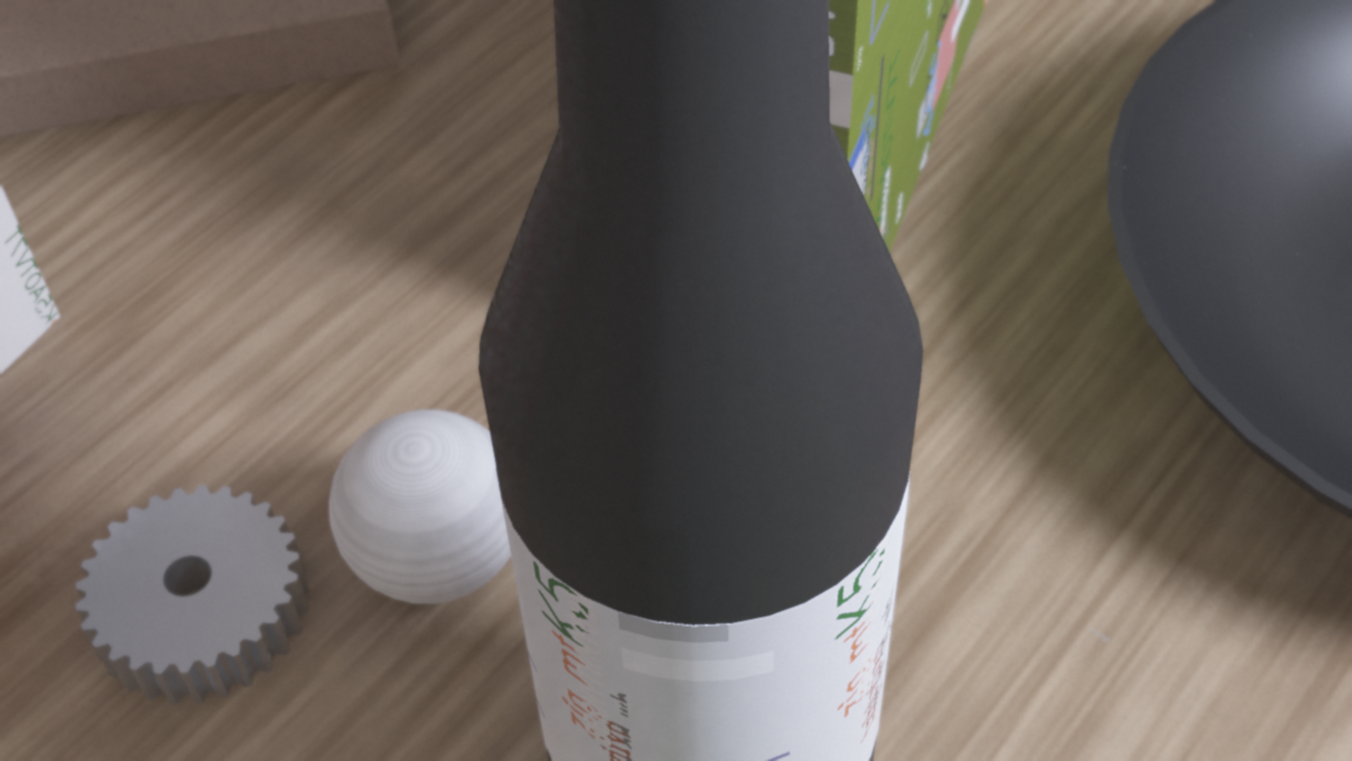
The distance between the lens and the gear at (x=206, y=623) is 36.5 centimetres.
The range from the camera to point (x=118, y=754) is 36.1 centimetres.
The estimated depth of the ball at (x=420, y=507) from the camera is 35.3 centimetres.
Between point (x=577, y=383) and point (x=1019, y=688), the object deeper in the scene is point (x=1019, y=688).
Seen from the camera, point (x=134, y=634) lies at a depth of 36.4 centimetres.
